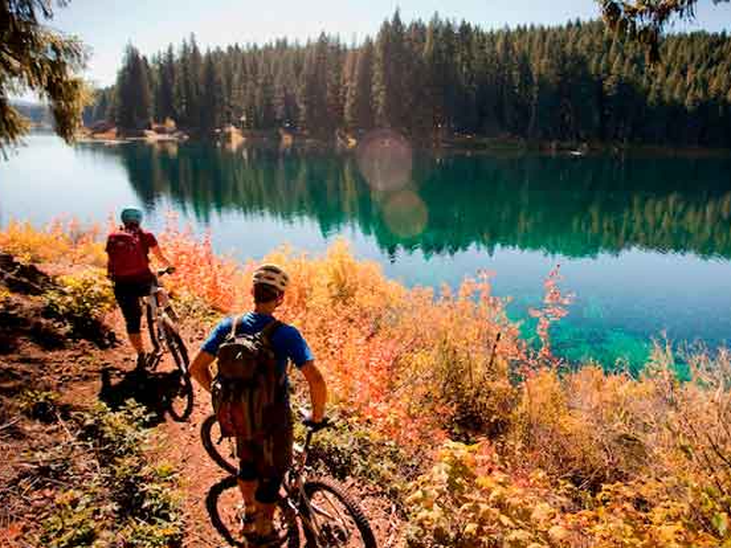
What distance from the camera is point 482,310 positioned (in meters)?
13.2

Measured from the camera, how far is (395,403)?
27.2 feet

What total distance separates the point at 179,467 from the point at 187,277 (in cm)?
773

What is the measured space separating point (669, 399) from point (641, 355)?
10.6m

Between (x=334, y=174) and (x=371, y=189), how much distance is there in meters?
10.4

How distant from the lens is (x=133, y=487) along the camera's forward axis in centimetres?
442

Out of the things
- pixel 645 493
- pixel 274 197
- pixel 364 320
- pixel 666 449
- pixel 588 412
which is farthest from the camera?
pixel 274 197

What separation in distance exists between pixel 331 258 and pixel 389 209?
25.4 m

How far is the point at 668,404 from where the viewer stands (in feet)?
24.7

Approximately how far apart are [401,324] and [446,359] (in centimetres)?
324

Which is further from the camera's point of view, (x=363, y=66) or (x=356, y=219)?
(x=363, y=66)

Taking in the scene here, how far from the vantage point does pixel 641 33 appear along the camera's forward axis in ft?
23.7

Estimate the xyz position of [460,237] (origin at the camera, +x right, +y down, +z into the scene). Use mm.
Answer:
(6938, -2673, 32957)

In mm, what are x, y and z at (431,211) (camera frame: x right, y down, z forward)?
(5981, -5741, 41016)

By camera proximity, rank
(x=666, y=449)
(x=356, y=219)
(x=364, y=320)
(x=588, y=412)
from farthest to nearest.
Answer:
(x=356, y=219), (x=364, y=320), (x=588, y=412), (x=666, y=449)

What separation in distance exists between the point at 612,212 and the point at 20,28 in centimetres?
4619

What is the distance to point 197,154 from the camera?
251 feet

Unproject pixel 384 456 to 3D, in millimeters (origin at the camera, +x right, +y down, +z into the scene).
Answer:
(261, 2461, 6083)

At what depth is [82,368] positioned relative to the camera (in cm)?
645

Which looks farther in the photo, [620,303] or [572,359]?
[620,303]

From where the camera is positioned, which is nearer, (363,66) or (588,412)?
(588,412)

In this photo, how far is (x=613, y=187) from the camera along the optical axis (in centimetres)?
5590

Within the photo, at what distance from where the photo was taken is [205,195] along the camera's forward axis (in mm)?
44579
